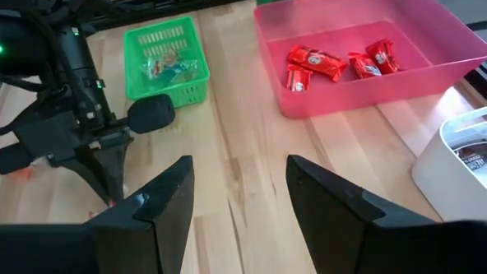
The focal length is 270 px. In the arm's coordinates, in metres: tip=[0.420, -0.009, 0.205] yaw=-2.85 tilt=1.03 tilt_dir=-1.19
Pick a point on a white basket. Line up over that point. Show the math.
White basket: pixel (452, 187)
Where the gripper would land: (261, 267)
Error right in the picture ≈ 0.180 m
Error up in the picture ≈ 0.053 m
Picture right, in the arm's axes = (cos(yaw), sin(yaw)) = (cos(-2.85), sin(-2.85)) = (-0.958, -0.287)
Picture up, in the arm's axes = (-sin(yaw), cos(yaw)) = (0.287, -0.958)
Move = error right · picture right + error up · picture up = 0.180 · (-0.958, -0.287) + 0.053 · (0.287, -0.958) = (-0.157, -0.102) m
New position = tip + move = (0.420, -0.009) + (-0.157, -0.102) = (0.263, -0.111) m
Distance to move = √((-0.157)² + (-0.102)²) = 0.187 m
Lined up to begin with (within 0.02 m)? 0.187 ≥ 0.02, so no
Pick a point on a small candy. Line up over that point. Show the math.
Small candy: pixel (359, 64)
Where the gripper would land: (261, 267)
Error right in the picture ≈ 0.164 m
Error up in the picture ≈ 0.253 m
Picture right, in the arm's axes = (cos(yaw), sin(yaw)) = (cos(-2.85), sin(-2.85)) = (-0.958, -0.287)
Picture up, in the arm's axes = (-sin(yaw), cos(yaw)) = (0.287, -0.958)
Move = error right · picture right + error up · picture up = 0.164 · (-0.958, -0.287) + 0.253 · (0.287, -0.958) = (-0.085, -0.289) m
New position = tip + move = (0.420, -0.009) + (-0.085, -0.289) = (0.335, -0.298) m
Distance to move = √((-0.085)² + (-0.289)²) = 0.301 m
Lined up to begin with (within 0.02 m)? 0.301 ≥ 0.02, so no
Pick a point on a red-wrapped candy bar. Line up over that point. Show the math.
Red-wrapped candy bar: pixel (312, 59)
Where the gripper would land: (261, 267)
Error right in the picture ≈ 0.100 m
Error up in the picture ≈ 0.272 m
Picture right, in the arm's axes = (cos(yaw), sin(yaw)) = (cos(-2.85), sin(-2.85)) = (-0.958, -0.287)
Picture up, in the arm's axes = (-sin(yaw), cos(yaw)) = (0.287, -0.958)
Move = error right · picture right + error up · picture up = 0.100 · (-0.958, -0.287) + 0.272 · (0.287, -0.958) = (-0.018, -0.289) m
New position = tip + move = (0.420, -0.009) + (-0.018, -0.289) = (0.402, -0.298) m
Distance to move = √((-0.018)² + (-0.289)²) = 0.290 m
Lined up to begin with (within 0.02 m)? 0.290 ≥ 0.02, so no
